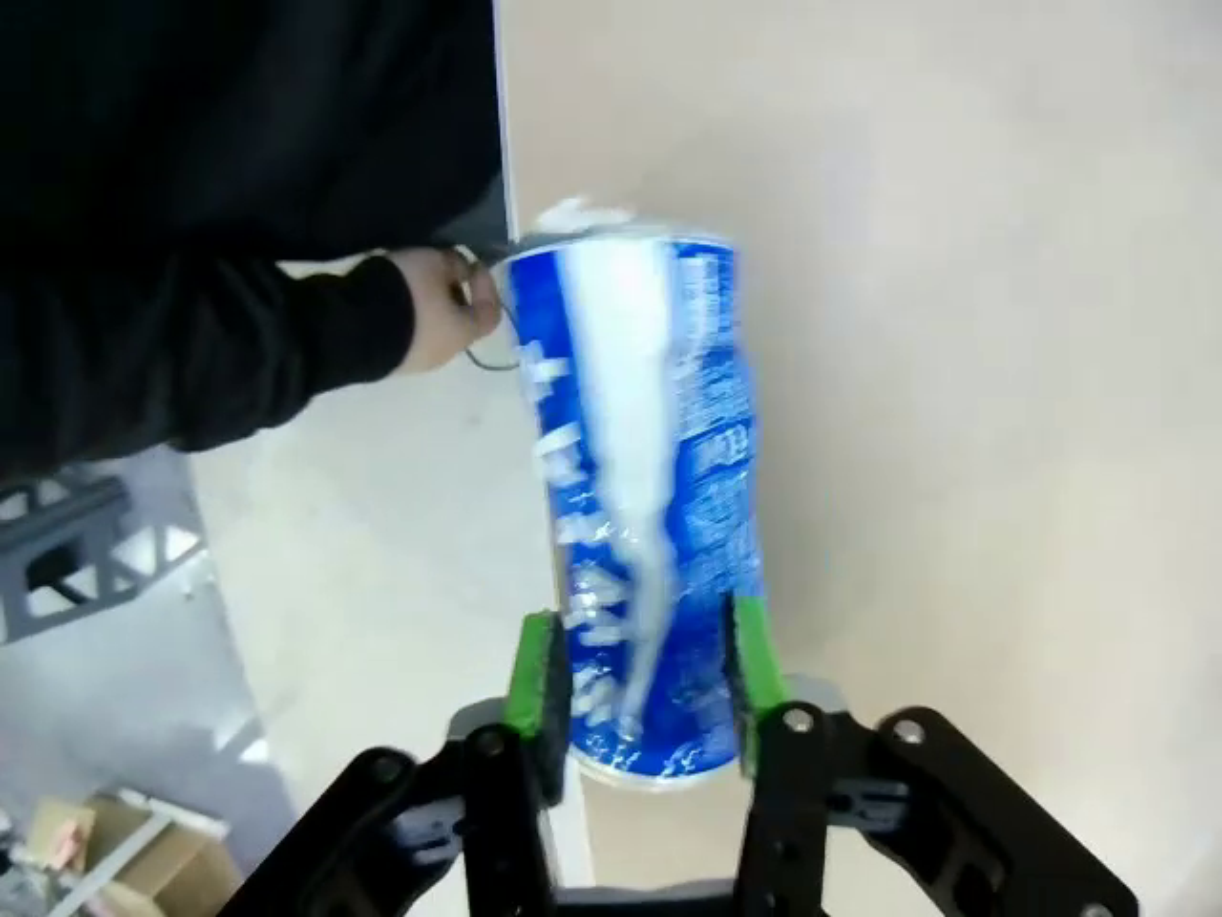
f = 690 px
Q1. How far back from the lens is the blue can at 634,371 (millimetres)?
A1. 131 millimetres

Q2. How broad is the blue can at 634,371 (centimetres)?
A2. 4.3 centimetres

